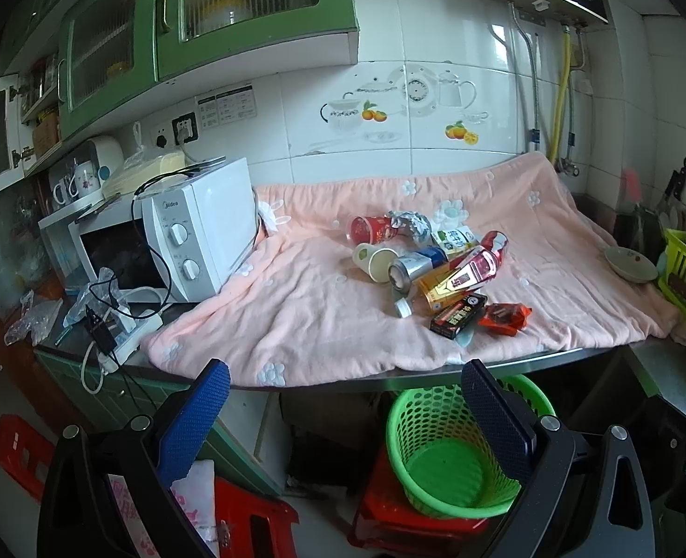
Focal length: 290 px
Prompt: What's the range from the camera to pixel column 191, row 200? [centimetres] Return JSON.
Response: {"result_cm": 44.0}

Prompt: What's the range from the camera to pixel column 345, row 195? [centimetres] Return JSON.
Response: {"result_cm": 73.8}

Prompt: What's the range from the camera to pixel column 327, row 332? [centimetres] Return JSON.
Response: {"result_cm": 45.0}

